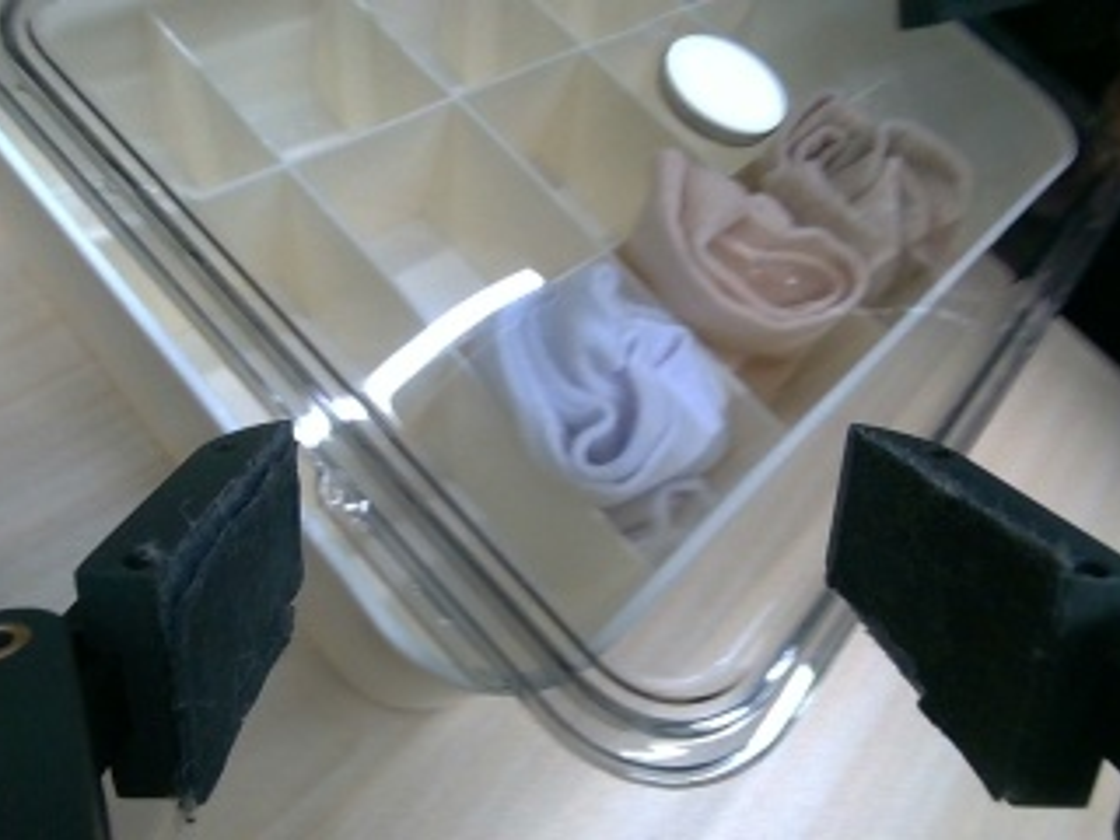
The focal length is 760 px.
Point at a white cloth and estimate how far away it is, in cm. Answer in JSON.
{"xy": [607, 376], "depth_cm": 15.6}
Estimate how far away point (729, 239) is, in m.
0.19
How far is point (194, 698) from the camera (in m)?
0.07
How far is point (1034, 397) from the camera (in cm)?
30.3
